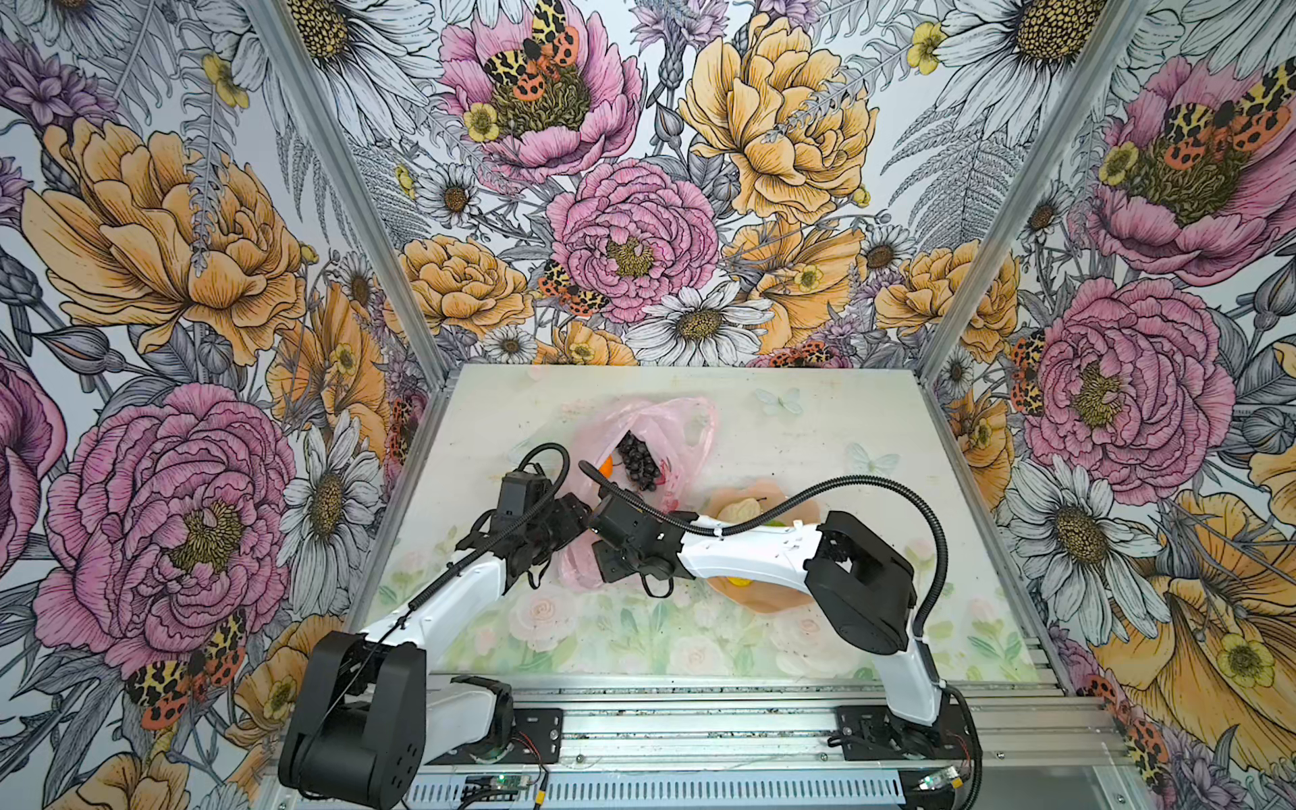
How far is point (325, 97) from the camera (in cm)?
81.4
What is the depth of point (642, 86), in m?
0.82
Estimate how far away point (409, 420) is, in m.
1.15
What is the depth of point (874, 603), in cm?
50.5
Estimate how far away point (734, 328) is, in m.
1.18
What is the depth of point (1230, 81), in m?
0.61
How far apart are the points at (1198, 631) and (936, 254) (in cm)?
73.0
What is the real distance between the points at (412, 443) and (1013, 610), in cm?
124.6
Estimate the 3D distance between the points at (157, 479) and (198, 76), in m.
0.49
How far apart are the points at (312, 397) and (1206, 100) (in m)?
1.30
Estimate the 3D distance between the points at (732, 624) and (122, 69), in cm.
103.9
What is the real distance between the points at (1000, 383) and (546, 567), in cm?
93.0
